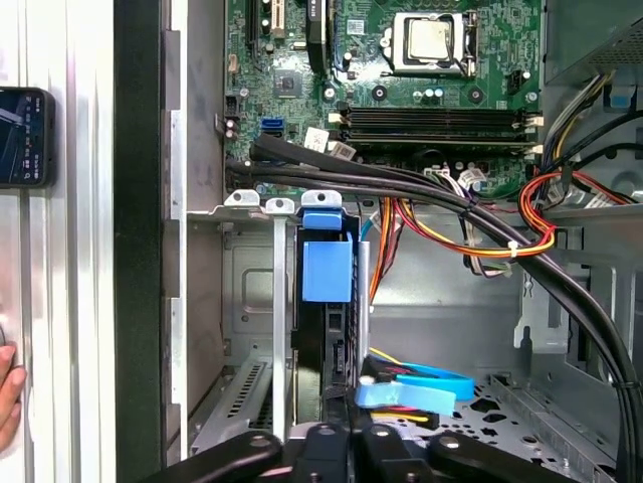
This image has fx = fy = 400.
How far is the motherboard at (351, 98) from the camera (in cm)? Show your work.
Real span ≈ 23.9 cm
Opposite edges: (226, 98), (539, 98)
Span in pixels = 539 − 226 = 313 px
Distance from the camera = focal length × real span ÷ span in pixels = 400 × 23.9 ÷ 313 = 30.5 cm
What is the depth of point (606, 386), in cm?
23.2
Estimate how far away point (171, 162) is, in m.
0.160
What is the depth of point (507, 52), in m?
0.306
